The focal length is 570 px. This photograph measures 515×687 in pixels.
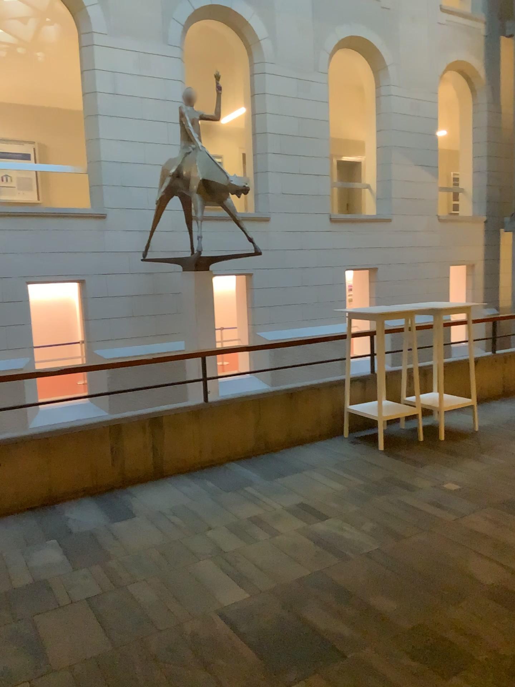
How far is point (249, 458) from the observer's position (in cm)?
482

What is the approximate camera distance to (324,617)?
2.53m

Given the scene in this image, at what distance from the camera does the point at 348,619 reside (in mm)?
2508

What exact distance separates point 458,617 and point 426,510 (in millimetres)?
1110

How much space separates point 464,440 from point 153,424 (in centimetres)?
269

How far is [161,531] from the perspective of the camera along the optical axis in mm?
3428

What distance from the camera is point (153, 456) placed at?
14.5ft

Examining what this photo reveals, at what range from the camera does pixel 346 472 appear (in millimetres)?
4352

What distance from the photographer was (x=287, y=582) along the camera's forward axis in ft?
9.28

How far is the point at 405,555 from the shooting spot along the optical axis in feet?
9.96

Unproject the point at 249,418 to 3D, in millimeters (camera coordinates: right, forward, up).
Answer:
(-59, 4875, -707)

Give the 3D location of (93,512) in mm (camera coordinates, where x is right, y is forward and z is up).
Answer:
(-1069, 3748, -1161)

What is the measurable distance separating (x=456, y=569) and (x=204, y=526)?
4.79 feet

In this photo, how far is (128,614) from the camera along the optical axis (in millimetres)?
2617

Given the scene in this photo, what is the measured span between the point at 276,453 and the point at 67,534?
6.63 ft

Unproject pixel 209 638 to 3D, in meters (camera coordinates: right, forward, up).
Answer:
(-0.20, 2.41, -1.28)

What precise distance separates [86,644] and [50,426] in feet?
6.48
